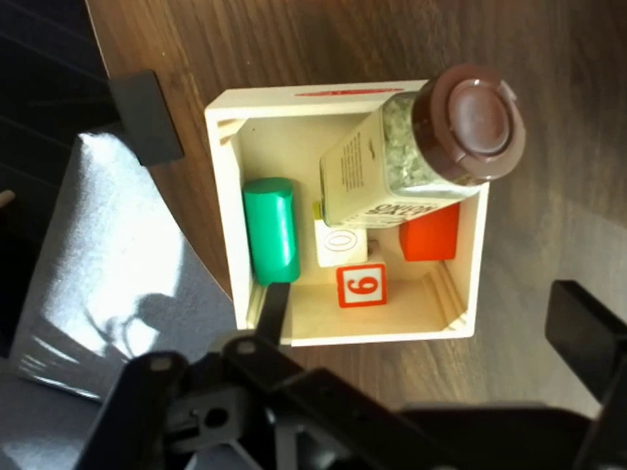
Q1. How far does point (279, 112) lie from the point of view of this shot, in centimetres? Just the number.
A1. 21.7

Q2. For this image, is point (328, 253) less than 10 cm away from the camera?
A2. No

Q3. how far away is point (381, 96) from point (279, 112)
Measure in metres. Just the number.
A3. 0.047

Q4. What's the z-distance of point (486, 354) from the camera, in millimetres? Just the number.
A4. 354

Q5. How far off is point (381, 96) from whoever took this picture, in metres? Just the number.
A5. 0.219

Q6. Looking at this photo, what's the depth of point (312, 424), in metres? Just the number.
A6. 0.086

